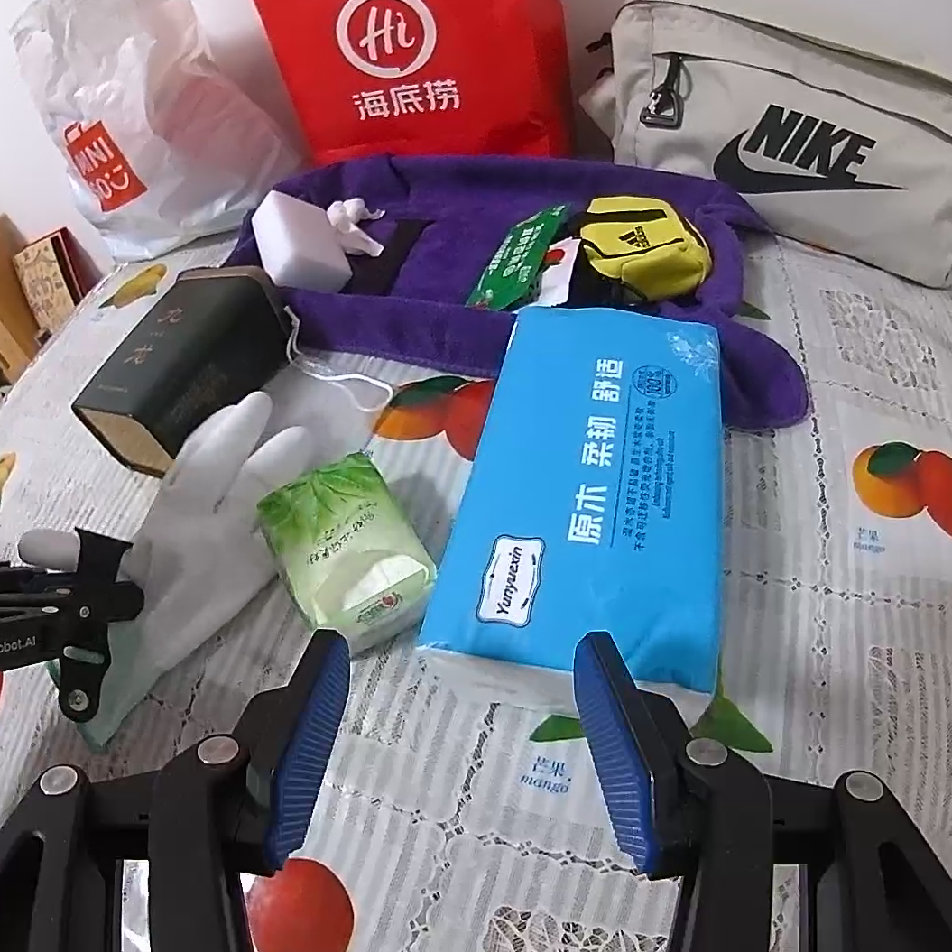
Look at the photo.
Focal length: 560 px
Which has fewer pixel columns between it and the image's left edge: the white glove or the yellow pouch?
the white glove
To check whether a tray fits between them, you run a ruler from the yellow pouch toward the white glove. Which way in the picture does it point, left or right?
left
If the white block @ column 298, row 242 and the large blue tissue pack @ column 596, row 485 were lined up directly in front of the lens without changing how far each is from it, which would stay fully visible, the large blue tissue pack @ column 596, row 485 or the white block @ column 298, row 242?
the large blue tissue pack
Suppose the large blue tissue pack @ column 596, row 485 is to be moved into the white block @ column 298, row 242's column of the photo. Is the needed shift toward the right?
no
